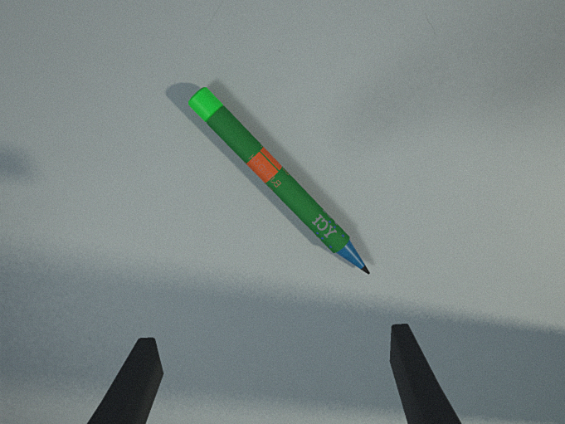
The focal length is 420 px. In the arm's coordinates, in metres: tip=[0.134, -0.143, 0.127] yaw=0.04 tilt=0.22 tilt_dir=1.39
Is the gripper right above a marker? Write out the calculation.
Marker: at (274, 175)
Going straight down, the gripper lands at: (275, 230)
Offset right in the picture: about 0.001 m
Offset up in the picture: about 0.035 m
Picture right, in the arm's axes = (cos(yaw), sin(yaw)) = (cos(0.04), sin(0.04)) = (0.999, 0.040)
Picture up, in the arm's axes = (-sin(yaw), cos(yaw)) = (-0.040, 0.999)
Move = offset right * picture right + offset up * picture up = 0.001 * (0.999, 0.040) + 0.035 * (-0.040, 0.999) = (0.000, 0.035) m
New position = tip + move = (0.134, -0.143) + (0.000, 0.035) = (0.134, -0.108) m
Distance to move = sqrt(0.000^2 + 0.035^2) = 0.035 m
Lined up (within 0.02 m)? 0.035 >= 0.02, so no
